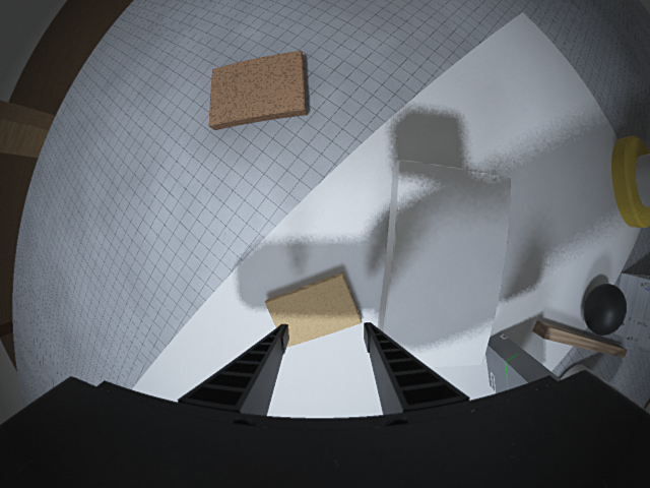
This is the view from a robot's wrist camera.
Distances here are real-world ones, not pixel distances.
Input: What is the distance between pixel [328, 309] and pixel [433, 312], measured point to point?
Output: 6.1 centimeters
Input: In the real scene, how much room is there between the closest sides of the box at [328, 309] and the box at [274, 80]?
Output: 9.9 centimeters
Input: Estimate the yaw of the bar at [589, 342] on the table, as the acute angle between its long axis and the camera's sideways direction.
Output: 18°
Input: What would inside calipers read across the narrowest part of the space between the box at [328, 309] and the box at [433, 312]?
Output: 1.0 centimeters
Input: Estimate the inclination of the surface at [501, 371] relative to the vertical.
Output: 0°
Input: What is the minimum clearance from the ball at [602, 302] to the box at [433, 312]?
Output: 10.6 centimeters
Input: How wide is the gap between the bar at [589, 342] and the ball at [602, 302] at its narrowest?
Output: 0.7 centimeters
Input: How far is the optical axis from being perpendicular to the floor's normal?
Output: 83°
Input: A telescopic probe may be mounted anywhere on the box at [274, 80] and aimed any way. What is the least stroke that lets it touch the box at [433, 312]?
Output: 6.1 centimeters
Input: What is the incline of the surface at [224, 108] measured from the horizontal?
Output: 0°
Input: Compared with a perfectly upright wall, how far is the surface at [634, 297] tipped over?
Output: 0°
